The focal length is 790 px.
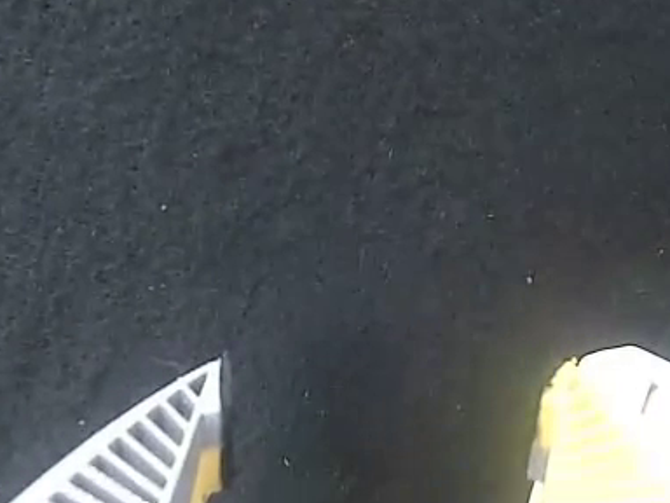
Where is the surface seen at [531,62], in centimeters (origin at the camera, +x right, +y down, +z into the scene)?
(4.7, -4.5, 19.5)

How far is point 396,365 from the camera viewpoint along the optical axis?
0.17 meters

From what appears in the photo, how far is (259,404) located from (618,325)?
0.08m

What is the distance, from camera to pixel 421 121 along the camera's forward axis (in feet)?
0.61

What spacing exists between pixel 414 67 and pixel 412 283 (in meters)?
0.05

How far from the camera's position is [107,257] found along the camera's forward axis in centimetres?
16.5

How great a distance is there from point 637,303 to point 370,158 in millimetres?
68

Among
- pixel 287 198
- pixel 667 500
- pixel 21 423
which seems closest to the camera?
pixel 667 500

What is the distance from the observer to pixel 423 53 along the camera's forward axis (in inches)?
7.50

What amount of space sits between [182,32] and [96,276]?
2.37 inches

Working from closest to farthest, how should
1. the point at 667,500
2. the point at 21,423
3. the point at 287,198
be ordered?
the point at 667,500
the point at 21,423
the point at 287,198

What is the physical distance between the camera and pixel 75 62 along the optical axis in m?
0.18

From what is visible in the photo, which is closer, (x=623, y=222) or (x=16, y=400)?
(x=16, y=400)

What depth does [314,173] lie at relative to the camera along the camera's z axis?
0.18 meters

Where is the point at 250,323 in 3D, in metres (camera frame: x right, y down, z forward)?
(-0.018, 0.015, 0.166)

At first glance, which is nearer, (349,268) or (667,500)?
(667,500)

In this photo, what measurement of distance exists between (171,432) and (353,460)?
0.202 ft

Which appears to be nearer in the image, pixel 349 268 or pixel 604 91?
pixel 349 268

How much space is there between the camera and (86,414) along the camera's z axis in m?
0.16

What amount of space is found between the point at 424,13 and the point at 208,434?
0.12 metres

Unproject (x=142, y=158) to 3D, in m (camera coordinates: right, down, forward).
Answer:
(-0.042, -0.020, 0.173)

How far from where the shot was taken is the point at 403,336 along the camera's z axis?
171mm

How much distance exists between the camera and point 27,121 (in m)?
0.17
